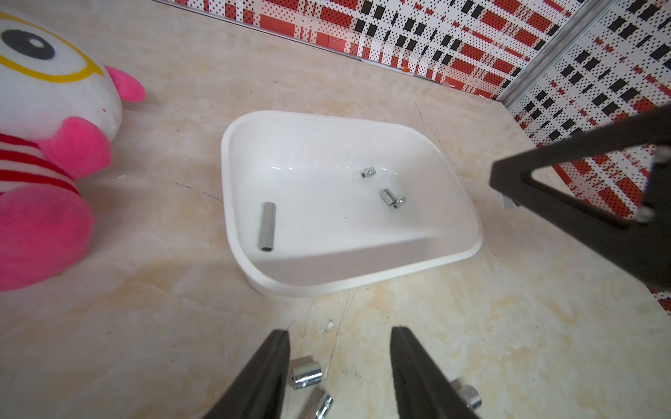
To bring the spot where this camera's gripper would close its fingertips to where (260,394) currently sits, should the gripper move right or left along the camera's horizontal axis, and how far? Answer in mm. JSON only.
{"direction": "left", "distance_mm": 21}

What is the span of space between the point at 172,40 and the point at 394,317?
43.9 cm

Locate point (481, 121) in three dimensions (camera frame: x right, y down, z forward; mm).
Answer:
(339, -190, 563)

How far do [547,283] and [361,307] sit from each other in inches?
12.02

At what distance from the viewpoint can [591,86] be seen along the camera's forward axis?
570 millimetres

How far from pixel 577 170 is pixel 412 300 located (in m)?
0.648

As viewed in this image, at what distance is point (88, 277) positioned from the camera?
166 millimetres

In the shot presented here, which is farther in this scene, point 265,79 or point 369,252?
point 265,79

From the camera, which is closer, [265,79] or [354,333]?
[354,333]

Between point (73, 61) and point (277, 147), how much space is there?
0.152m

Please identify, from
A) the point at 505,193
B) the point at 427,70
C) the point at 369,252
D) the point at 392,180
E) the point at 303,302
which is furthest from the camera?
the point at 427,70

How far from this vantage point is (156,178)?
0.219 m

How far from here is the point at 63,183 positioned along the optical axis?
0.477 ft

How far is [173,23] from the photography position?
1.141ft

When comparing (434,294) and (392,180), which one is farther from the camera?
(392,180)

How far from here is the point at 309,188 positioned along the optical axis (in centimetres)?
27.2

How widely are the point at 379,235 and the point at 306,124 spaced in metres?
0.140

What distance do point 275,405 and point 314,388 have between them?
4.73 inches

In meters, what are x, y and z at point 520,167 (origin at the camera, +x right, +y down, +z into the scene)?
(0.104, -0.021, 0.135)

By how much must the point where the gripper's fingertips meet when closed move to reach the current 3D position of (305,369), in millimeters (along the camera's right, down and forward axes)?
(-25, 64, 81)

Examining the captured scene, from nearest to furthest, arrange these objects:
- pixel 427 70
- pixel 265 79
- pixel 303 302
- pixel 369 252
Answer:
pixel 303 302
pixel 369 252
pixel 265 79
pixel 427 70

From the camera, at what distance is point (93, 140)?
152mm

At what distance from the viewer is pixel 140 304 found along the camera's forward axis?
0.169 metres

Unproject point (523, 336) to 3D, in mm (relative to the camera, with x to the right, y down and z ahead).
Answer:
(217, 143, 277)

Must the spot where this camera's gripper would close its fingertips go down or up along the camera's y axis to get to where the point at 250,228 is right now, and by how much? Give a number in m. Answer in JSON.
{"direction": "up", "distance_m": 0.031}

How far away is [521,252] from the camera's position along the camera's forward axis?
1.180 feet

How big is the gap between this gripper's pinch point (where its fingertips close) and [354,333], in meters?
0.129
